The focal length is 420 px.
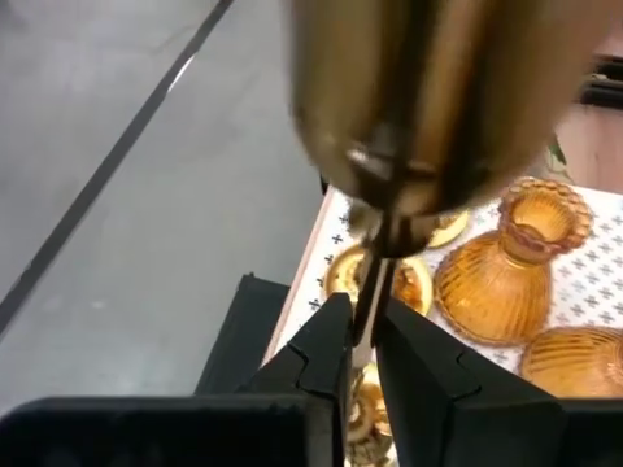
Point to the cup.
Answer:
(426,104)

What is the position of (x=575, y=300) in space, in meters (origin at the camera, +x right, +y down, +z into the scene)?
(0.160, 0.041, 0.247)

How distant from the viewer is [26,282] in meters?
1.440

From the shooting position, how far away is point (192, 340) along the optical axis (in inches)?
50.89

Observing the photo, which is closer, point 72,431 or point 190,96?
point 72,431

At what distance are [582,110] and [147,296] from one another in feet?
4.218

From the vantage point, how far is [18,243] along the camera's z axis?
1525mm

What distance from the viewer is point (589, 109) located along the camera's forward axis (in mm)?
497

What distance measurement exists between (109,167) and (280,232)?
76.6 centimetres

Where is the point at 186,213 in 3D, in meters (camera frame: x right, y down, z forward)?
(-0.453, -0.073, 1.542)

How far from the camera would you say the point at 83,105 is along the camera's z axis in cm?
188.2

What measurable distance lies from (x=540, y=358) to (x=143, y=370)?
4.123ft

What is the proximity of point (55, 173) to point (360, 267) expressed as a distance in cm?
179.1

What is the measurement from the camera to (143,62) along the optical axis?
2.005 m

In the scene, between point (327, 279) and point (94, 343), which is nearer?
point (327, 279)

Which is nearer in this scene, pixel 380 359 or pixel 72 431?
pixel 72 431

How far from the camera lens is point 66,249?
1.498 meters

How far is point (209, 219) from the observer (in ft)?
4.991
